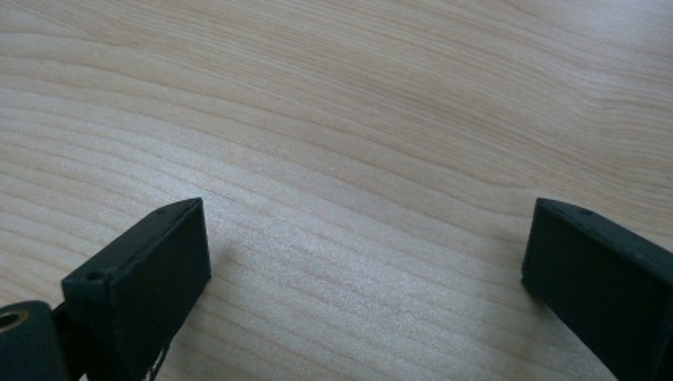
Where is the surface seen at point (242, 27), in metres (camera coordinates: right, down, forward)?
(-0.039, -0.069, 0.146)

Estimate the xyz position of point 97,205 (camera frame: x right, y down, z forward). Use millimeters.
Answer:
(-76, 5, 109)

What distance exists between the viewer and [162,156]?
0.12 m

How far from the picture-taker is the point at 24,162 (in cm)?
11.6

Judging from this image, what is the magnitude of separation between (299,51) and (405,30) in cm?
4.6

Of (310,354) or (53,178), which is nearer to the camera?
(310,354)

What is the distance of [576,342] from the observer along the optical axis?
9.1 centimetres

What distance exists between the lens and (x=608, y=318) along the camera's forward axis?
2.56 inches

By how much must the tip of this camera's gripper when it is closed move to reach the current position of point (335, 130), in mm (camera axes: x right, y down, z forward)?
(-9, -29, 9)

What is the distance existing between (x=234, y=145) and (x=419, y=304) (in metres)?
0.08

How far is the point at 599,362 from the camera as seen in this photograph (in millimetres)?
89

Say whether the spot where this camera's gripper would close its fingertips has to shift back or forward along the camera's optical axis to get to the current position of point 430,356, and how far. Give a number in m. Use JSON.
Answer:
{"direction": "back", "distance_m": 0.023}

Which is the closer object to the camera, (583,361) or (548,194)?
(583,361)

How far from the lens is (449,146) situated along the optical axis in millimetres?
118

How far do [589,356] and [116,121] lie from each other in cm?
16.4

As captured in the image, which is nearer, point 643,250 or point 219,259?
point 643,250

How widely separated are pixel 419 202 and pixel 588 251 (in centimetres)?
4.8

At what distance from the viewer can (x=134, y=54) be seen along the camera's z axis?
138mm

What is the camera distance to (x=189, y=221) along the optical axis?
7.8 cm

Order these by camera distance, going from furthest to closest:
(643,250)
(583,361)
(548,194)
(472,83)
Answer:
(472,83) → (548,194) → (583,361) → (643,250)

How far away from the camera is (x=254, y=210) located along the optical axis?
0.354 ft

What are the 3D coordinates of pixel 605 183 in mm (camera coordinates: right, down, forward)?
(89, -3, 112)

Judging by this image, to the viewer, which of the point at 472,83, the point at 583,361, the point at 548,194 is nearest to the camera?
the point at 583,361

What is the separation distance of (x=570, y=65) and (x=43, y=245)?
0.644 feet

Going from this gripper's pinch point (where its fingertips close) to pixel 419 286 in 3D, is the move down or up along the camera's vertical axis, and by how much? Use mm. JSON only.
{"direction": "down", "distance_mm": 19}

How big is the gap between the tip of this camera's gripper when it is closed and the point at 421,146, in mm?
32

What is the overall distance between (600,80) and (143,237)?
16.4 centimetres
